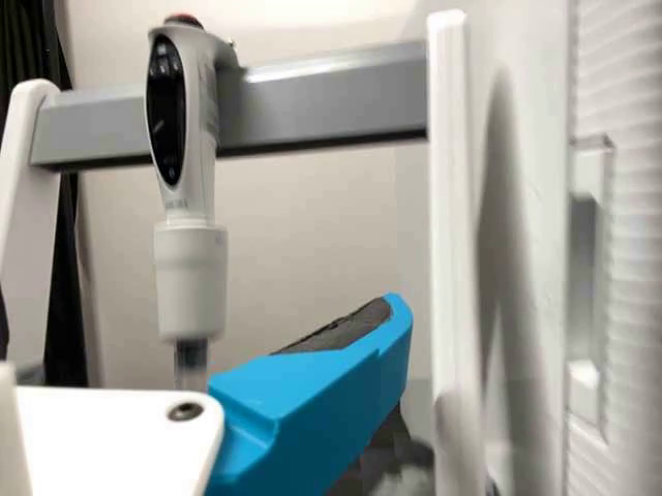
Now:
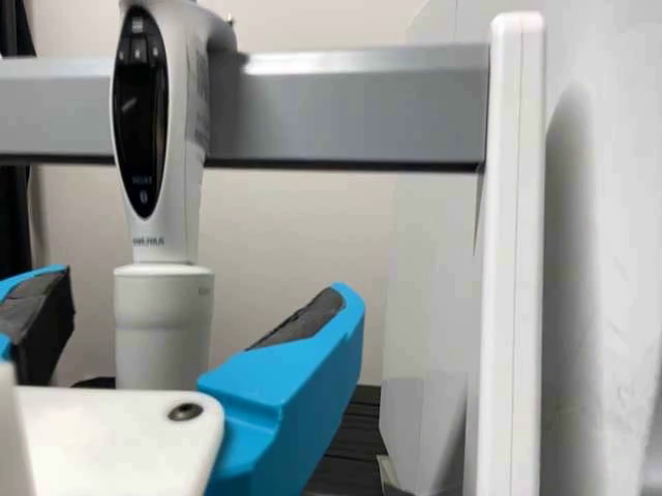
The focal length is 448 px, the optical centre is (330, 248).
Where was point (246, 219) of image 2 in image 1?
[268, 236]
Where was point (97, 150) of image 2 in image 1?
[138, 149]
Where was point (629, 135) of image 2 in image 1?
[532, 93]
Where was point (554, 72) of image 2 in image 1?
[488, 58]
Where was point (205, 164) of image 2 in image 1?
[217, 151]
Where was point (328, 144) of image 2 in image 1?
[310, 127]
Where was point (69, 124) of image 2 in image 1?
[116, 134]
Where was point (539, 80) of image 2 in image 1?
[463, 61]
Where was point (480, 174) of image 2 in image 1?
[428, 138]
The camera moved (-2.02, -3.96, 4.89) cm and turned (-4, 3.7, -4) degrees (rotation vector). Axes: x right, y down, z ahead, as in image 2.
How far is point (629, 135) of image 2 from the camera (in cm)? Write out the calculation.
Match in image 1: (532, 93)
Lens distortion: small
With the camera's turn undone = (532, 93) rotated by (4, -3.7, 4) degrees = (514, 76)
Disparity in x = 514 - 629 = -115 px
Pixels from centre = 514 - 330 = 184 px
Depth = (focal length * move right - pixels from centre * move ahead) / disparity = (448 * (-2.02) - 184 * 4.89) / (-115) = (-904.96 - 899.76) / (-115) = -1804.72 / (-115) = 15.7 cm
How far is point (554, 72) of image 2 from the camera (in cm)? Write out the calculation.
Match in image 1: (488, 58)
Lens distortion: small
With the camera's turn undone = (488, 58) rotated by (4, -3.7, 4) degrees = (475, 35)
Disparity in x = 475 - 554 = -79 px
Pixels from centre = 475 - 330 = 145 px
Depth = (focal length * move right - pixels from centre * move ahead) / disparity = (448 * (-2.02) - 145 * 4.89) / (-79) = (-904.96 - 709.05) / (-79) = -1614.01 / (-79) = 20.4 cm
